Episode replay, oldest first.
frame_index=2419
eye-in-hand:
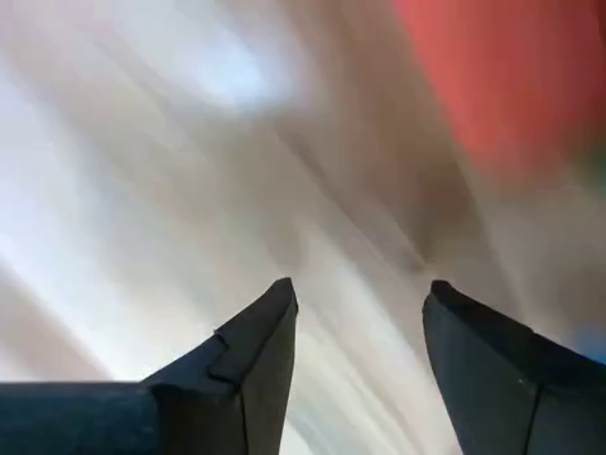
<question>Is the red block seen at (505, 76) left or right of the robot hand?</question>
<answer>right</answer>
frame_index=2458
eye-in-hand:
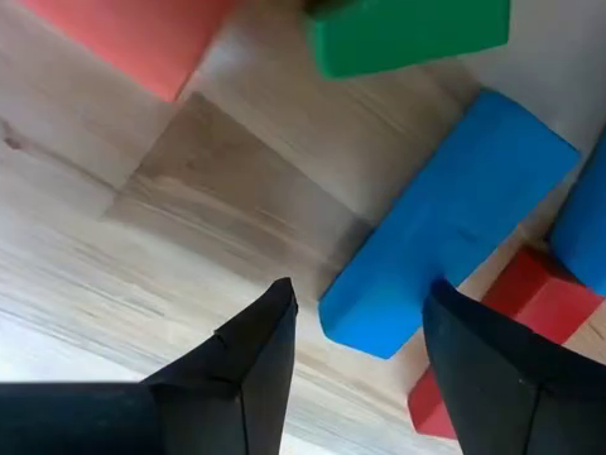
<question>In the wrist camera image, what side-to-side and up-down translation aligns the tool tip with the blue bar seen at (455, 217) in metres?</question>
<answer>0.024 to the right, 0.024 up</answer>
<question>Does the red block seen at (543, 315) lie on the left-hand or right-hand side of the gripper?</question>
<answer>right</answer>
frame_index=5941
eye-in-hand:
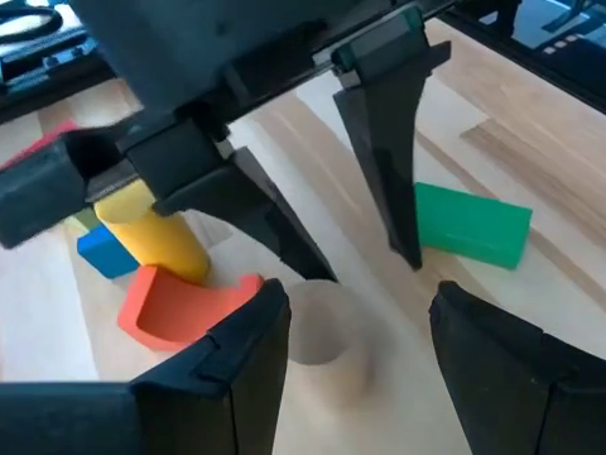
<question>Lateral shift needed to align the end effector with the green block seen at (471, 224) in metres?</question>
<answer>0.062 to the right</answer>
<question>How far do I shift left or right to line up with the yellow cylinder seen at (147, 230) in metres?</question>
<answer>0.084 to the left</answer>
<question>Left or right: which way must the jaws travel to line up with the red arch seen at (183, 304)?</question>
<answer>left</answer>
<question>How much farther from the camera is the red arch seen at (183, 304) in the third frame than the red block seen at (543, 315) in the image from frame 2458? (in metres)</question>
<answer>0.072</answer>
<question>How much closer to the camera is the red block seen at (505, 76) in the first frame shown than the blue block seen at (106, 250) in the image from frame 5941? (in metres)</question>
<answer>0.114</answer>
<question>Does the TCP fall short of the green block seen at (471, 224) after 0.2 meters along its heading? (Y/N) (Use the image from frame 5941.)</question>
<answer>N</answer>
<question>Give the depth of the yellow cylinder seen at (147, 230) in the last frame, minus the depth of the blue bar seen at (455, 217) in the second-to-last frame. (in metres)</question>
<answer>0.070</answer>
